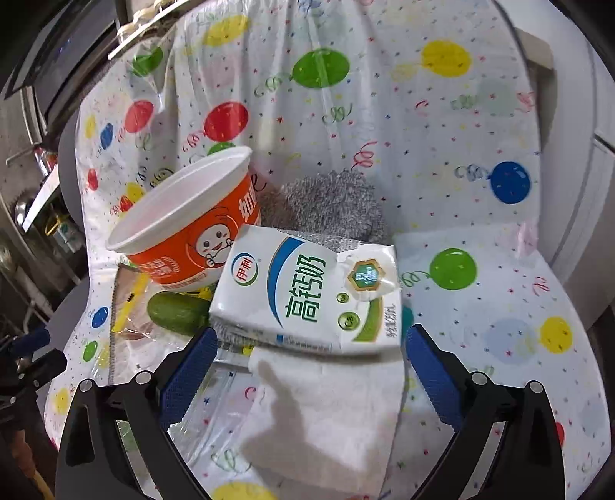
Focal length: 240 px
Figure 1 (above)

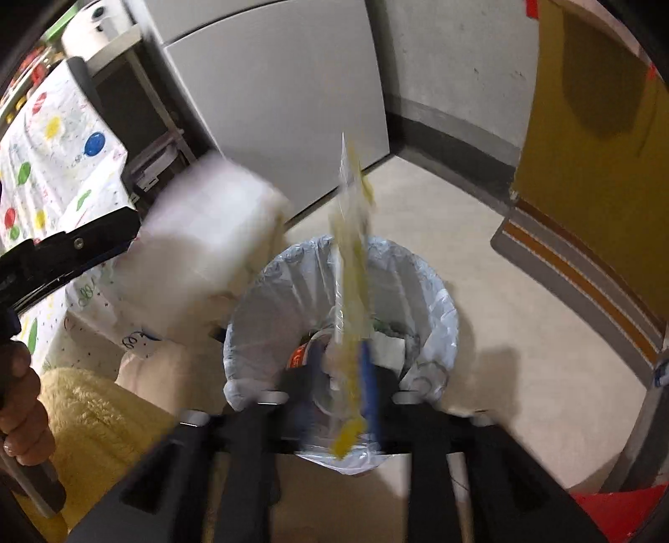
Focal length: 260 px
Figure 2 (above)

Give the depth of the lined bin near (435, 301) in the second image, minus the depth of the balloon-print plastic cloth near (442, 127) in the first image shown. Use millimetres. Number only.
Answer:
107
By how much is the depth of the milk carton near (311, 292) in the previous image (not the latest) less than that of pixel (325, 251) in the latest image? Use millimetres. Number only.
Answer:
204
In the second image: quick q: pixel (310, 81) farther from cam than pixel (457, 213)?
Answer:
no
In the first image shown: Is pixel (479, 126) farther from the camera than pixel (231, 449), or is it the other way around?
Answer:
pixel (479, 126)
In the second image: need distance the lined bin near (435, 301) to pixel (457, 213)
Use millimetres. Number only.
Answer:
494
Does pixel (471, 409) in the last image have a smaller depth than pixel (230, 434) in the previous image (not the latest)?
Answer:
no
